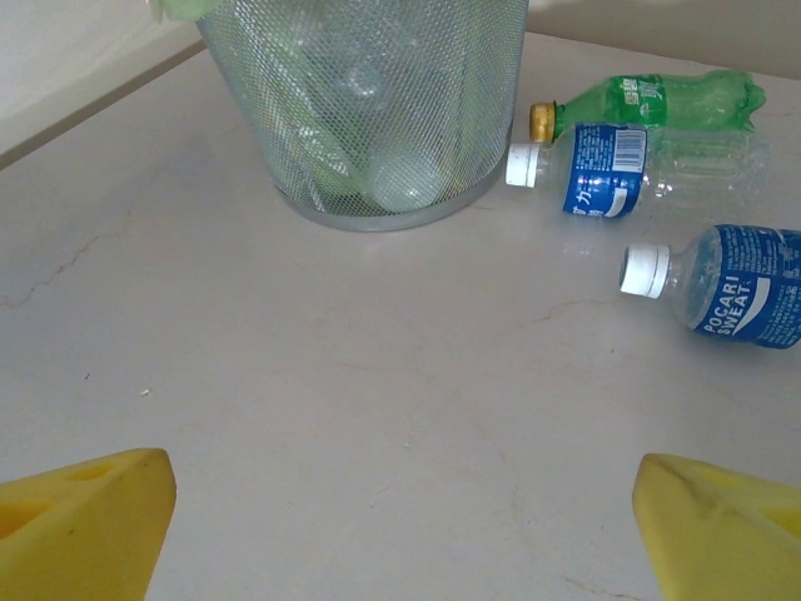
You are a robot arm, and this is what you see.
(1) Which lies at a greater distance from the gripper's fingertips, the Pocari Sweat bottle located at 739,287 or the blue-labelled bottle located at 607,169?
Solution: The blue-labelled bottle.
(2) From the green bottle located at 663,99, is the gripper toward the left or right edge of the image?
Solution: Left.
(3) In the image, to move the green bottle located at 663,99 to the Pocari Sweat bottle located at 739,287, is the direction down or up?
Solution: Down.
